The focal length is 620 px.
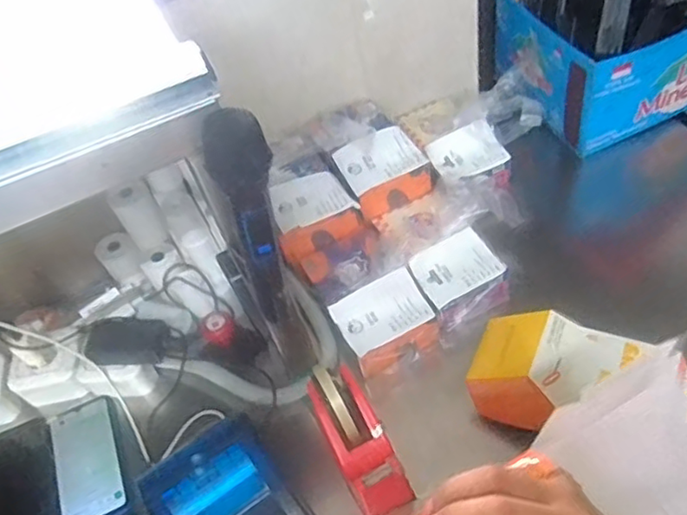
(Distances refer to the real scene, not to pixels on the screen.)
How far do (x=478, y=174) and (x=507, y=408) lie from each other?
0.373 m

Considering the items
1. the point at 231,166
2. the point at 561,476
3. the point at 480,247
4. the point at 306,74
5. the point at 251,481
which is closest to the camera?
the point at 561,476

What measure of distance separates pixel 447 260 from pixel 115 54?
46.6 centimetres

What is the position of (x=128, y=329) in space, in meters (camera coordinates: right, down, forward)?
(-0.251, 0.089, 0.776)

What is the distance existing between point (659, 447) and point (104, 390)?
0.653 meters

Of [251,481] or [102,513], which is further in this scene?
[102,513]

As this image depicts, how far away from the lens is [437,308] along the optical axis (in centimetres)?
74.4

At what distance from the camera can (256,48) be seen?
2.722 ft

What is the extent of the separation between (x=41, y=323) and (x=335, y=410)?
1.467 ft

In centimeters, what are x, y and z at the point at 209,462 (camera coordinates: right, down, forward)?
(-12.8, 20.4, 61.8)

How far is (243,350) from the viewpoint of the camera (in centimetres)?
81.8

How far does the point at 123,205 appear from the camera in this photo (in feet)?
2.692

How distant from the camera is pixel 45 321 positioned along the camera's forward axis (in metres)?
0.865

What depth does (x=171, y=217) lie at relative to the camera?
31.03 inches

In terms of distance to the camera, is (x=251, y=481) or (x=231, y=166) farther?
(x=251, y=481)

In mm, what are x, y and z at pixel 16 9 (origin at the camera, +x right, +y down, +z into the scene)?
(-342, -263, 730)

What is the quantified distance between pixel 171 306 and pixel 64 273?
8.50 inches

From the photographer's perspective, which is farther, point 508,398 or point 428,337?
point 428,337

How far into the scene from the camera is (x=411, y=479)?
67.1 cm

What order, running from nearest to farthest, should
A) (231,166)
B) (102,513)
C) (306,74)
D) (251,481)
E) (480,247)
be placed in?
(231,166) → (251,481) → (102,513) → (480,247) → (306,74)

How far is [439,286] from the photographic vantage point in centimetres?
75.6

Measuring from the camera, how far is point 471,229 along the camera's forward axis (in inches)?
31.20

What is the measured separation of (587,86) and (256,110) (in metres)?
0.463
